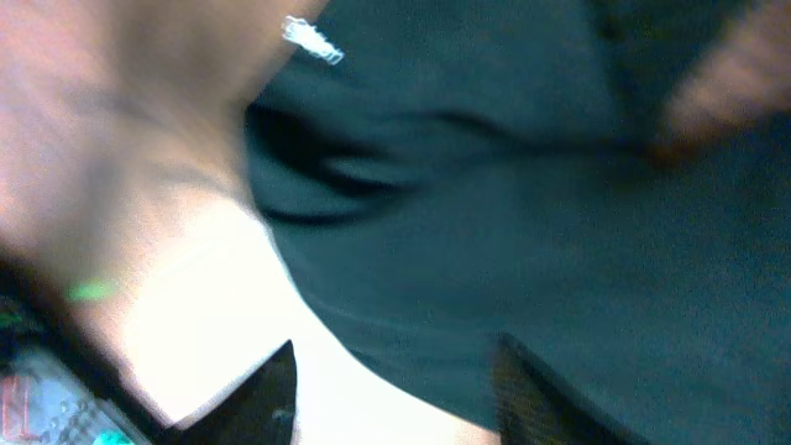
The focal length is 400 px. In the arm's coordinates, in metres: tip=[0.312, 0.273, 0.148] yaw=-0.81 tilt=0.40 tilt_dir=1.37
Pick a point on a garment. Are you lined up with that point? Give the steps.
Garment: at (473, 214)
Going straight down, the gripper lands at: (453, 252)
Gap right in the image ≈ 0.011 m
Gap up in the image ≈ 0.024 m
Image right, in the arm's axes = (cos(yaw), sin(yaw)) = (cos(-0.81), sin(-0.81)) = (0.689, -0.724)
Image up, in the arm's axes = (-sin(yaw), cos(yaw)) = (0.724, 0.689)
Move = gap right * image right + gap up * image up = 0.011 * (0.689, -0.724) + 0.024 * (0.724, 0.689) = (0.025, 0.009) m
New position = tip + move = (0.312, 0.273) + (0.025, 0.009) = (0.337, 0.282) m
Length of the move = sqrt(0.025^2 + 0.009^2) = 0.027 m
Lined up (within 0.02 m)? 0.027 >= 0.02, so no
